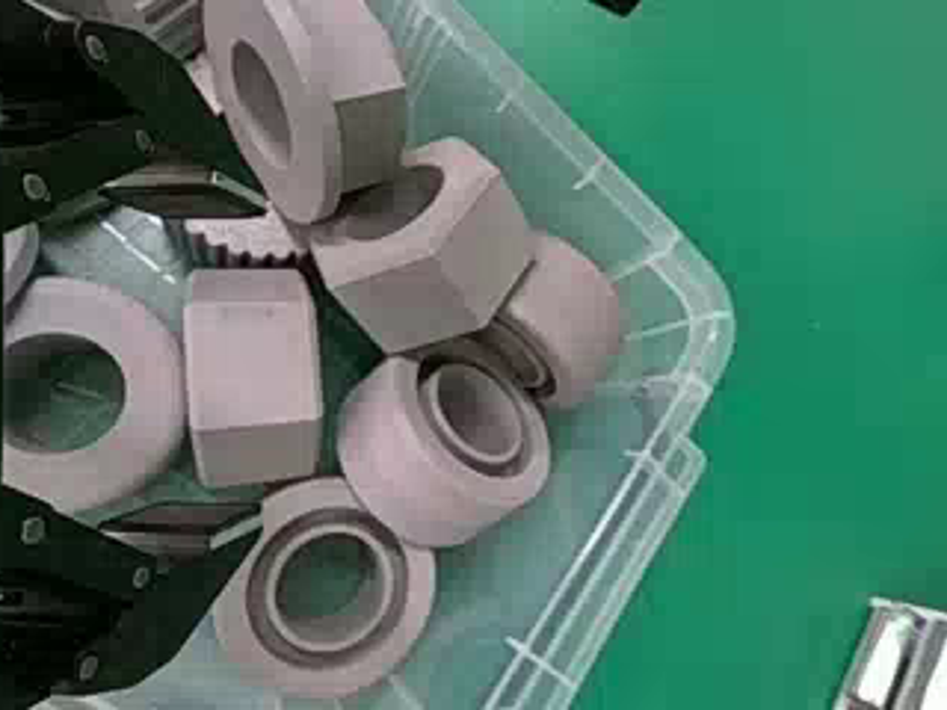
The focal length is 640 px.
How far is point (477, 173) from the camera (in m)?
0.267
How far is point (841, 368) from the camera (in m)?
0.524
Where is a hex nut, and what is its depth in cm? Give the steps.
Position in the image: (424, 247)
Edge pixels: (347, 309), (509, 195)
Size in pixels = √((509 − 347)² + (309 − 195)²) = 198 px
True size ≈ 8.4 cm
Depth = focal length × true size / size in pixels = 640 × 8.4 / 198 = 27.2 cm
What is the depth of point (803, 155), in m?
0.541
